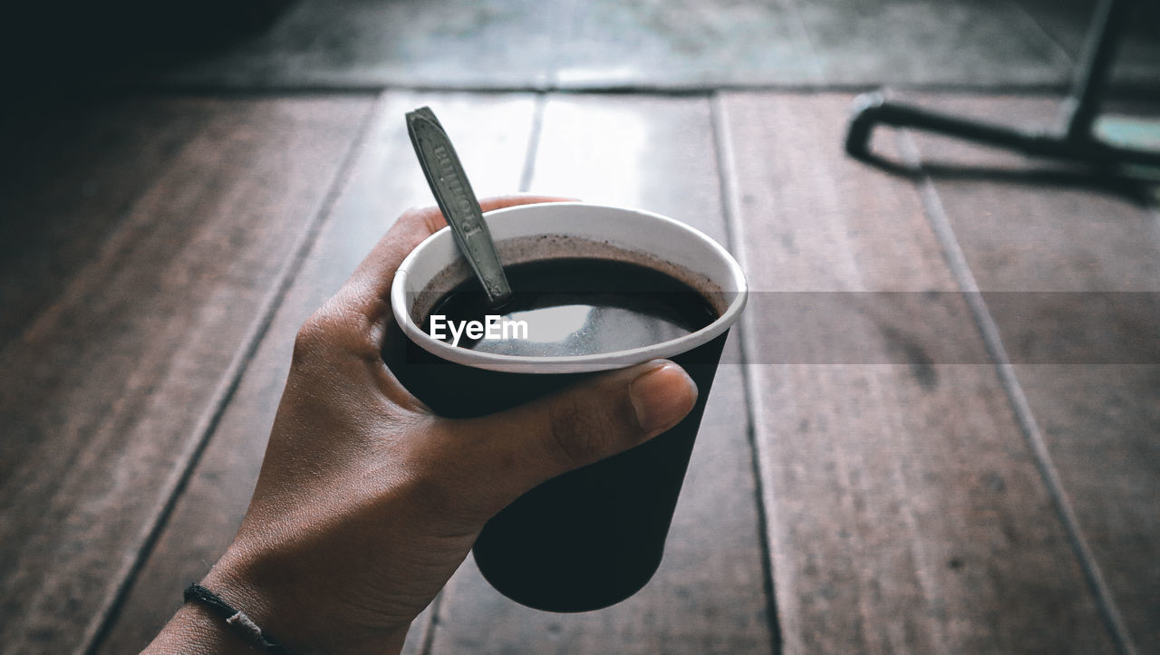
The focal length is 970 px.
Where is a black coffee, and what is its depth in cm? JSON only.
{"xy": [572, 311], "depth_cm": 24.1}
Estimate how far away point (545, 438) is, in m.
0.203
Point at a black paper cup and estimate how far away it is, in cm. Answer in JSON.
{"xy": [605, 496], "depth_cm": 22.5}
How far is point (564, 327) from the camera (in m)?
0.235
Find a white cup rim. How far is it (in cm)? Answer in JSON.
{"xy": [568, 361], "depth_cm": 19.0}
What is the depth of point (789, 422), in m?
0.340
